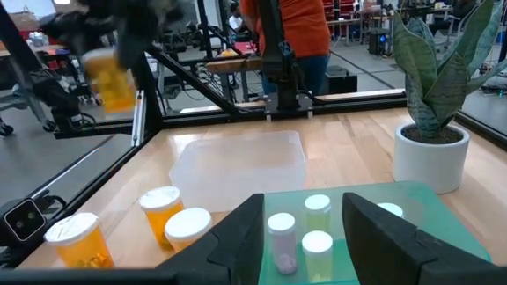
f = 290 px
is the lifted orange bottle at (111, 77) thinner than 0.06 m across Yes
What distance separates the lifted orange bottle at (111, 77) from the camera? Close to 315 mm.
